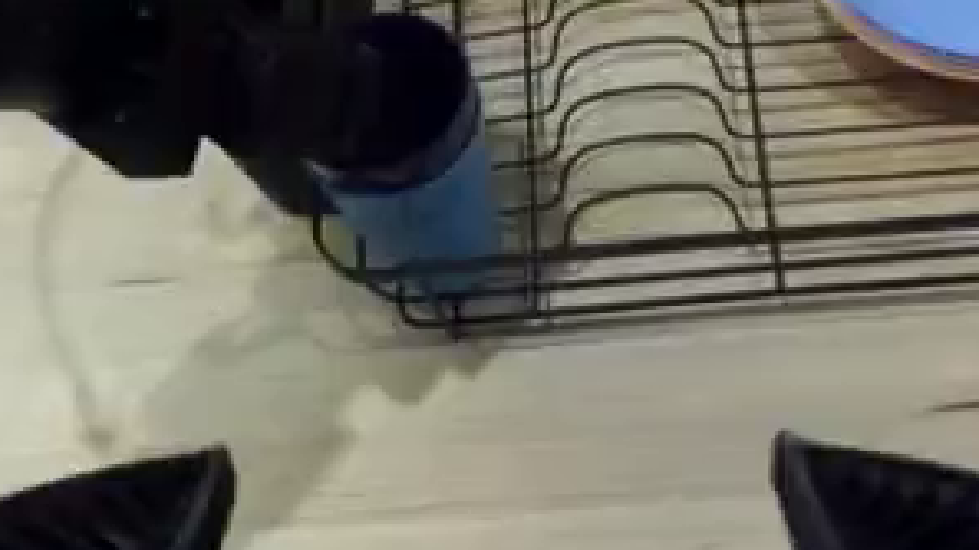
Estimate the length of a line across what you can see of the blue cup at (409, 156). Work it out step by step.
True size: about 6.5 cm
Edge pixels: (316, 173), (484, 143)
Size in the image = sqrt((484 - 316)^2 + (173 - 143)^2) = 171 px
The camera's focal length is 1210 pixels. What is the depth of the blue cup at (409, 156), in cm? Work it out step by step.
Depth = focal length * true size / size in the image = 1210 * 6.5 / 171 = 46.0 cm
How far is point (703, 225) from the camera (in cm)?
57.1
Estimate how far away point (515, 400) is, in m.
0.553
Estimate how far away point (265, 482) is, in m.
0.555
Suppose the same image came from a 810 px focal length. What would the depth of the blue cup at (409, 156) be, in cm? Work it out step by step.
Depth = focal length * true size / size in the image = 810 * 6.5 / 171 = 30.8 cm
